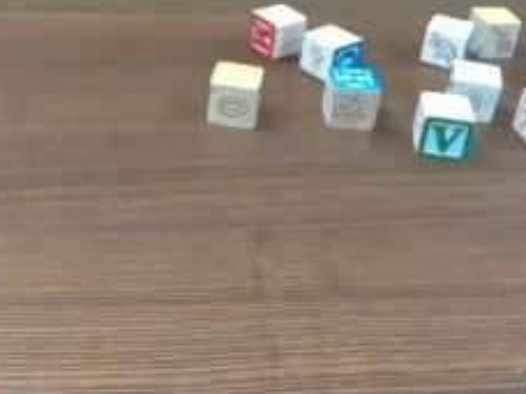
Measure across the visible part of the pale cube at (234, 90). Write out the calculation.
Actual span ≈ 3.8 cm
Edges: (231, 125), (237, 65)
Apparent span = √((237 − 231)² + (125 − 65)²) = 60 px
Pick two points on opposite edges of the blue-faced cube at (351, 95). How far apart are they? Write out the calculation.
Actual span ≈ 3.8 cm
Edges: (351, 67), (351, 127)
Apparent span = 127 − 67 = 60 px
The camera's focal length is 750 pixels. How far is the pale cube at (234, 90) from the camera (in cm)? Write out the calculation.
Distance = focal length × actual span / apparent span = 750 × 3.8 / 60 = 47.5 cm
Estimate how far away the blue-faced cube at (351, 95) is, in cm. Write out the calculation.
Distance = focal length × actual span / apparent span = 750 × 3.8 / 60 = 47.5 cm
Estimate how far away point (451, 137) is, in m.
0.449
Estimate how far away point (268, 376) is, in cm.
30.6
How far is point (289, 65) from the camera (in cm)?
55.2
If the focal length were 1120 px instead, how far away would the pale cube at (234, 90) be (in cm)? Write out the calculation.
Distance = focal length × actual span / apparent span = 1120 × 3.8 / 60 = 70.9 cm
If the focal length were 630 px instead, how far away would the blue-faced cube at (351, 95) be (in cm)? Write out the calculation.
Distance = focal length × actual span / apparent span = 630 × 3.8 / 60 = 39.9 cm
